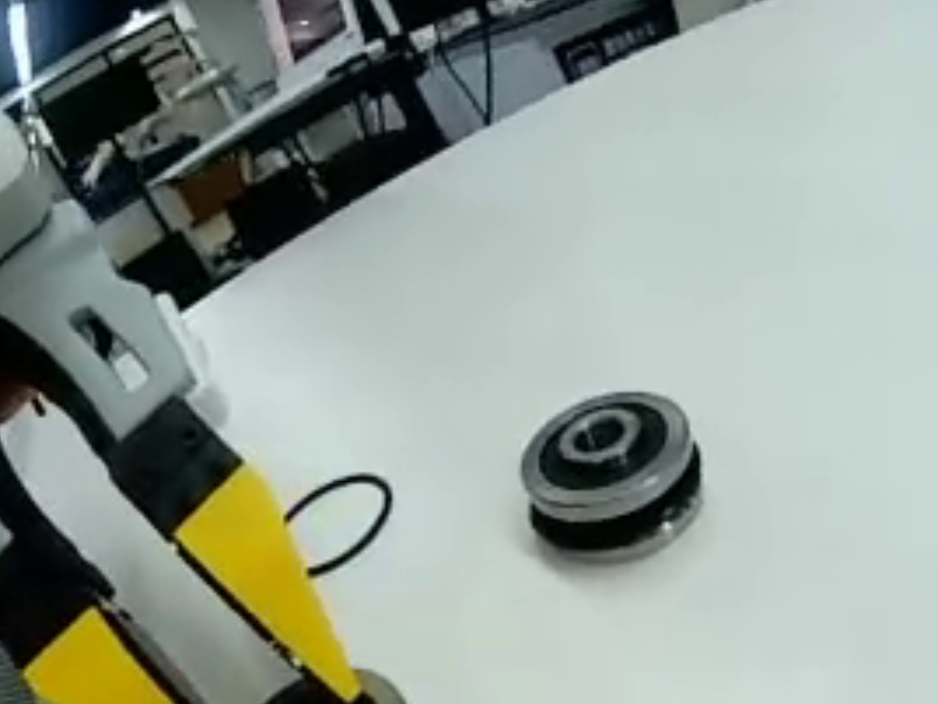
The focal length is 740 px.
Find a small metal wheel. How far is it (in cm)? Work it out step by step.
Pixel: (610, 471)
Endpoints: (523, 476), (698, 476)
Size in pixels = 698 - 523 = 175 px
Real size ≈ 4.0 cm
Depth = focal length × real size / size in pixels = 740 × 4.0 / 175 = 16.9 cm
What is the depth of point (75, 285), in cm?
14.6
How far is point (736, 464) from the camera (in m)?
0.165
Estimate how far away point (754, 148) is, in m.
0.324
